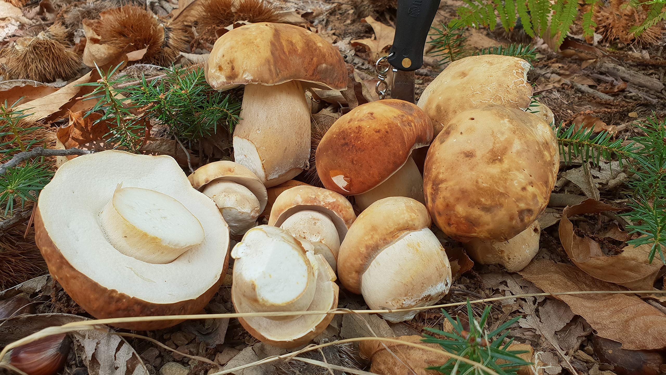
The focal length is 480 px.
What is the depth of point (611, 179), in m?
0.37
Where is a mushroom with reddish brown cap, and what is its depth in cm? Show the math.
Position in the image: (130, 237)
Endpoints: (43, 190), (218, 285)
Span in pixels = sqrt((218 - 43)^2 + (285 - 190)^2) = 199 px
True span ≈ 10.7 cm
Depth = focal length * true span / span in pixels = 480 * 10.7 / 199 = 25.8 cm
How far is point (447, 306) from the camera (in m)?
0.29
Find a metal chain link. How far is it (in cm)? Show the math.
Position in the image: (382, 76)
Endpoints: (381, 98), (382, 57)
Span in pixels = sqrt((382 - 381)^2 + (98 - 57)^2) = 41 px
True span ≈ 3.5 cm
Depth = focal length * true span / span in pixels = 480 * 3.5 / 41 = 41.0 cm
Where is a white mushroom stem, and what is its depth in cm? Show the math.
Position in the image: (274, 131)
Endpoints: (270, 186), (276, 85)
Span in pixels = sqrt((276 - 270)^2 + (186 - 85)^2) = 101 px
True span ≈ 8.1 cm
Depth = focal length * true span / span in pixels = 480 * 8.1 / 101 = 38.5 cm
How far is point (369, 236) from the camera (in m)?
0.28
